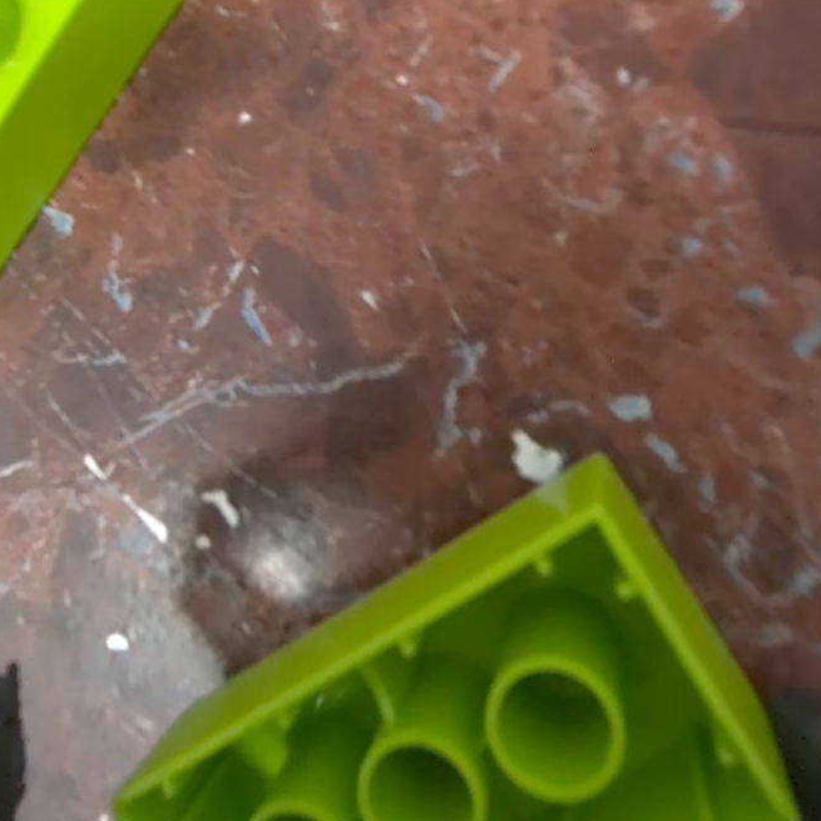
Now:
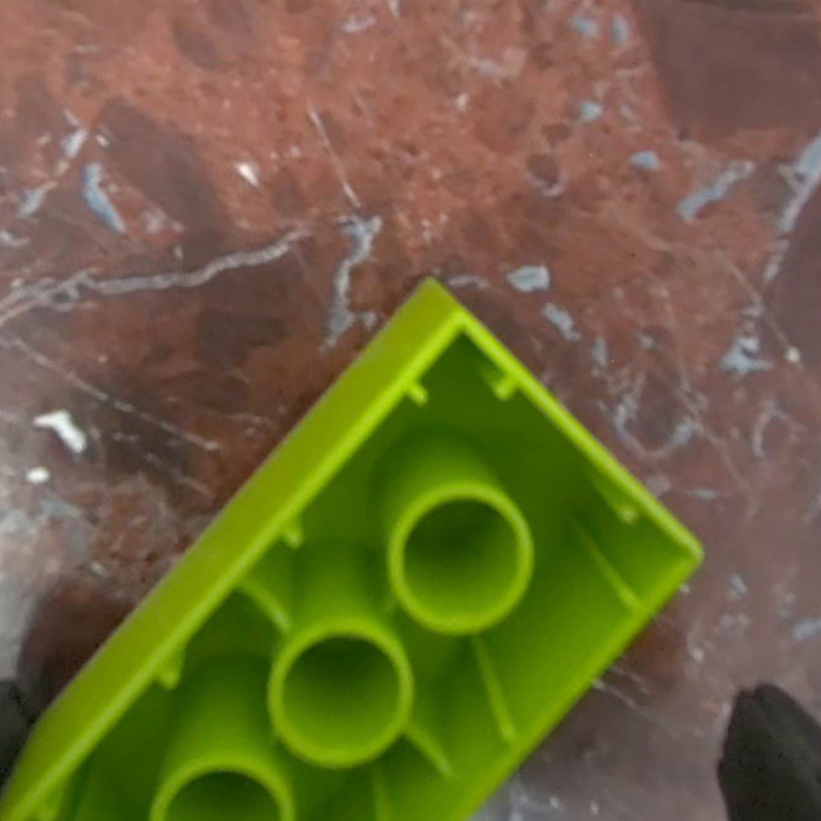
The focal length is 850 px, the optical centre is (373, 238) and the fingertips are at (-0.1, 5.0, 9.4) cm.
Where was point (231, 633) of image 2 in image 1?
[346, 696]
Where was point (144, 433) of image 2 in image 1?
[284, 516]
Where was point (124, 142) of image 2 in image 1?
[272, 271]
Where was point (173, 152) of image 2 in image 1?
[310, 280]
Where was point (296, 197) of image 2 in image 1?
[409, 321]
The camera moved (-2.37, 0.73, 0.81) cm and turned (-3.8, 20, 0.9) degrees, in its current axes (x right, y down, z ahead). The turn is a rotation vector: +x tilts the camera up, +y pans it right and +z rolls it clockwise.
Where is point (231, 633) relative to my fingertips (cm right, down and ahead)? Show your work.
In image 1: (346, 696)
Lens distortion: small
With the camera's turn undone = (346, 696) rotated by (3.8, -20, -0.9) degrees = (46, 658)
Parallax in x = 46 − 231 = -185 px
Pixels from centre = 46 − 373 = -327 px
Depth = (focal length × move right − pixels from centre × move ahead) ÷ parallax = (850 × (-2.37) − (-327) × 0.81) ÷ (-185) = (-2014.5 − (-264.87)) ÷ (-185) = -1749.63 ÷ (-185) = 9.5 cm
Right of the camera ≈ -1.6 cm
Down from the camera ≈ 4.1 cm
From the fingertips = (right, down, depth) − fingertips = (-1.6, 4.1, 9.5) − (-0.1, 5.0, 9.4) = (-1.5, -0.9, 0.1) cm
Between the fingers? yes
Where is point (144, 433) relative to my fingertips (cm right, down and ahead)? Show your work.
In image 1: (284, 516)
Lens distortion: small
With the camera's turn undone = (284, 516) rotated by (3.8, -20, -0.9) degrees = (-31, 484)
Parallax in x = -31 − 144 = -175 px
Pixels from centre = -31 − 373 = -404 px
Depth = (focal length × move right − pixels from centre × move ahead) ÷ parallax = (850 × (-2.37) − (-404) × 0.81) ÷ (-175) = (-2014.5 − (-327.24)) ÷ (-175) = -1687.26 ÷ (-175) = 9.6 cm
Right of the camera ≈ -2.6 cm
Down from the camera ≈ 2.0 cm
From the fingertips = (right, down, depth) − fingertips = (-2.6, 2.0, 9.6) − (-0.1, 5.0, 9.4) = (-2.5, -3.0, 0.2) cm
Between the fingers? no
